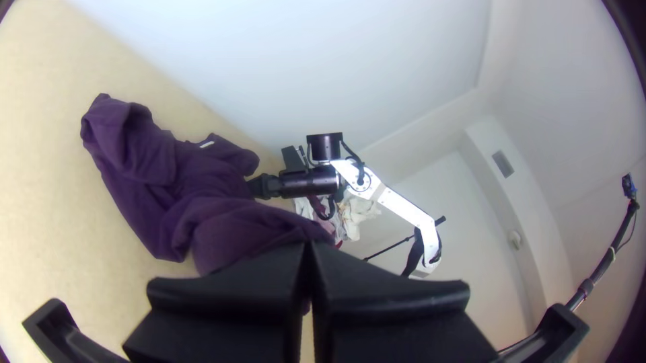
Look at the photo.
Q: Check whether the distance from the camera to the spot at pixel 133,60 is below 0.16 metres.
A: No.
Q: Measure how far the spot at pixel 271,25 and the spot at pixel 133,60 are from each other. Measure in metres. Tell me briefly.
A: About 0.369 metres.
Q: Determine whether the spot at pixel 388,256 is positioned at a distance of less than 1 metre from the camera.
A: No.
Q: What distance separates the spot at pixel 455,255 from the camera? Measure in metres. Tell me briefly.
A: Roughly 1.746 metres from the viewpoint.
Q: Which one is farther, camera-wise: the spot at pixel 271,25 or the spot at pixel 452,88? Tell me briefly.
A: The spot at pixel 452,88 is deeper.
Q: Distance from camera: which is greater, the spot at pixel 288,143 or the spot at pixel 299,160? Tell me briefly.
A: The spot at pixel 288,143, it's more distant.
